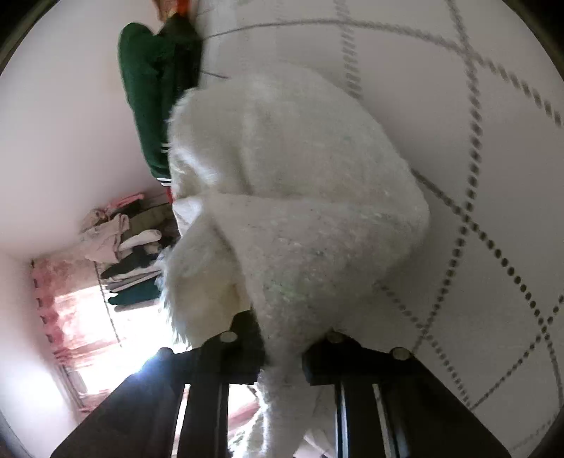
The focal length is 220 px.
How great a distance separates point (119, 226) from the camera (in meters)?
1.47

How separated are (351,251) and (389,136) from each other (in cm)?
6.2

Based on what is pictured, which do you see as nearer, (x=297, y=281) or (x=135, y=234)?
(x=297, y=281)

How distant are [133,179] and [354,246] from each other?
73.98 inches

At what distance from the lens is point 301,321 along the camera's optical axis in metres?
0.08

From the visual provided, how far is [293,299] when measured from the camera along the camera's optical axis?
77mm

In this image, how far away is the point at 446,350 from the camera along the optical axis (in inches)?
3.49

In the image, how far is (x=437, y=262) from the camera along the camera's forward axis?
89 mm

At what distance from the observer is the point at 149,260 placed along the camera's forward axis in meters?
1.58

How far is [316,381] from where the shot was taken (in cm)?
6.4

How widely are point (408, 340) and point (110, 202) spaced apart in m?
2.18

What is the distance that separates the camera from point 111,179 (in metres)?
1.26

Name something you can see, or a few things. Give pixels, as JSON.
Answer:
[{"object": "sweater", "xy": [300, 197]}, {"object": "bedspread", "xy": [494, 176]}]

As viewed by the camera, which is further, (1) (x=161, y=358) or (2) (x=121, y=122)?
(2) (x=121, y=122)

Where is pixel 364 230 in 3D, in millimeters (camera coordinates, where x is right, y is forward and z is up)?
(32, 79, 1)

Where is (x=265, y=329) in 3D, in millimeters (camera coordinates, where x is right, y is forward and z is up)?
(-6, 76, -37)

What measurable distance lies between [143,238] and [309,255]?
1857 mm

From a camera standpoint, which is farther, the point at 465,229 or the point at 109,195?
the point at 109,195
